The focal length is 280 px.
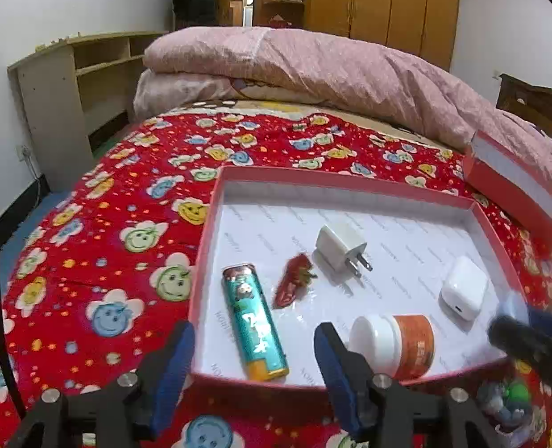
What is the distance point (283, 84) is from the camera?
2.018ft

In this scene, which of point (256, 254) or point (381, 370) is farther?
point (256, 254)

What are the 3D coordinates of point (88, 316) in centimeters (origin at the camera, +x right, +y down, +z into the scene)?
(-12.8, 6.0, 14.6)

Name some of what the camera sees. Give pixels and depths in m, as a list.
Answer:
- teal cartoon-printed lighter (255, 321): 0.155 m
- shallow red-rimmed cardboard tray (383, 211): 0.259 m

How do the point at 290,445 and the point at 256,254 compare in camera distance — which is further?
the point at 256,254

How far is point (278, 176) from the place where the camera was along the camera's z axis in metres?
0.239

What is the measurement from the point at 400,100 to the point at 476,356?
64.7 cm

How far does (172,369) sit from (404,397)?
0.250ft

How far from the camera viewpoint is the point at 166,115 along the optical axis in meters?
0.484

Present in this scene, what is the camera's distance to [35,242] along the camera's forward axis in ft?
0.658

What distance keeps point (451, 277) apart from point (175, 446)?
23.0 centimetres

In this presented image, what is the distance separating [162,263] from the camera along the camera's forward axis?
0.610 ft

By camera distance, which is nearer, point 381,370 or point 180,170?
point 381,370

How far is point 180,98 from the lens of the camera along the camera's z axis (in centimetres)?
62.1

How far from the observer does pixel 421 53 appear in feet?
7.206

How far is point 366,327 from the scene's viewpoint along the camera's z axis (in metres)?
0.136

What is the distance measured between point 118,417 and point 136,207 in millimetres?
220

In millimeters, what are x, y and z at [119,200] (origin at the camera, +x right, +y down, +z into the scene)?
(-154, -27, 240)
